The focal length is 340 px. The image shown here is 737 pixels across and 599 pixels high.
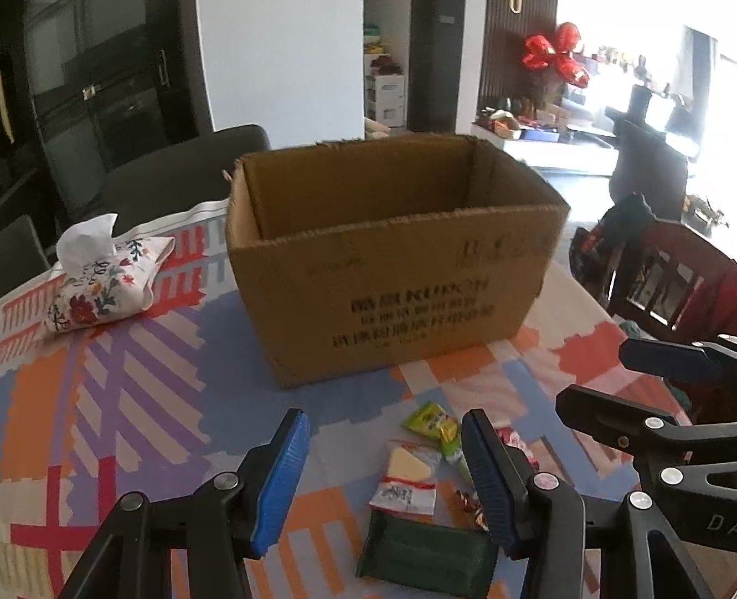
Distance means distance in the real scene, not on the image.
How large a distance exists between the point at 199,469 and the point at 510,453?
24.5 cm

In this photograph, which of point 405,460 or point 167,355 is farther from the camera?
point 167,355

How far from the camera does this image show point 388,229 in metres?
0.187

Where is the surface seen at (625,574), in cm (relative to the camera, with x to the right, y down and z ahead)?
(5.4, 5.7, 3.8)

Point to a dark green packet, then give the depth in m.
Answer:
[428,563], 0.168 m

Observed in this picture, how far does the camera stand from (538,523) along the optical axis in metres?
0.059

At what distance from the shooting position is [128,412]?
0.850ft

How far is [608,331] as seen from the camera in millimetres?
315

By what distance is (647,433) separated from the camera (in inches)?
2.96

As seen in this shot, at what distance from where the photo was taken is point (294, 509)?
8.11 inches

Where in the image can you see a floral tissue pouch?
[107,286]

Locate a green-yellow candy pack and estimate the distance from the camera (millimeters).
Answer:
(434, 421), 243 millimeters

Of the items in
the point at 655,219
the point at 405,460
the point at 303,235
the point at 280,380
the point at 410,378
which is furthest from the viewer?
the point at 655,219

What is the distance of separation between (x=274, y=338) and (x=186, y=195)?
504mm

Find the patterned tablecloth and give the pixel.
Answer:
[113, 397]

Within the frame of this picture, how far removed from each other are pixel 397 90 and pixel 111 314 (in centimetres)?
352.7

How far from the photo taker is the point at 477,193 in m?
0.336

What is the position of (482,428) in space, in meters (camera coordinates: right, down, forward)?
(0.035, 0.040, 0.096)

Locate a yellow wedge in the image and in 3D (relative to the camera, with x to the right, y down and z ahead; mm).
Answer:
[409,477], at (28, 123, 213)

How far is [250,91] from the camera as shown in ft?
3.432

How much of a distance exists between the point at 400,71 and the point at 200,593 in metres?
3.853

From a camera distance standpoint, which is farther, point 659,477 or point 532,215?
point 532,215

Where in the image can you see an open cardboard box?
[390, 286]
